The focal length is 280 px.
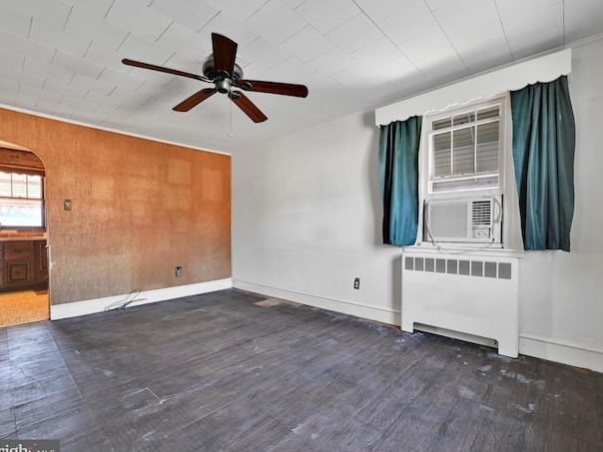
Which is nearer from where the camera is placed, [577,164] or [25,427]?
[25,427]

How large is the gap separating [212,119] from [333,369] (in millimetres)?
3354

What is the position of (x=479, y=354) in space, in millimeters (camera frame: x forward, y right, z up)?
(2517, 1610, -1164)

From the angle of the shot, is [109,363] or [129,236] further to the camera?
[129,236]

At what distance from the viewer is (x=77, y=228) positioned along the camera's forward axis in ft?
12.6

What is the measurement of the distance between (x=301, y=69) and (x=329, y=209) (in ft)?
6.24

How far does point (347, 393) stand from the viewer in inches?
77.4

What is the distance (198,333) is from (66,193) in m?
2.68

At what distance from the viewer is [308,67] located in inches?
102

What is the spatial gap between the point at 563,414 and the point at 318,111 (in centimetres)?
352

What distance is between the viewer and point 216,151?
17.5 feet

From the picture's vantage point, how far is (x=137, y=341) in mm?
2898

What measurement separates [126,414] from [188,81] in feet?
9.17

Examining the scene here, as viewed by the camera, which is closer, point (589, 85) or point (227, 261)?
point (589, 85)

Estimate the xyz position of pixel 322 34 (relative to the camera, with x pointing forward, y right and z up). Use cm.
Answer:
(214, 16, 148)

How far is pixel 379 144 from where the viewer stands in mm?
3375

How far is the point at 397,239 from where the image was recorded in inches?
125

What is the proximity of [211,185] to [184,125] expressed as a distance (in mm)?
1472

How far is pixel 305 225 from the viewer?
4305 millimetres

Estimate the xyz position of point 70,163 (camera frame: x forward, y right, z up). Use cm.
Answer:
(379, -315, 86)

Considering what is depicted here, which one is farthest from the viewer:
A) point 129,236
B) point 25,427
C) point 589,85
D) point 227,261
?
point 227,261

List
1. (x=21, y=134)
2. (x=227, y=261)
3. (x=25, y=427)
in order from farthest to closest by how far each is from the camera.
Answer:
(x=227, y=261), (x=21, y=134), (x=25, y=427)

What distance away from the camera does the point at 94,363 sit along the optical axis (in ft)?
7.90
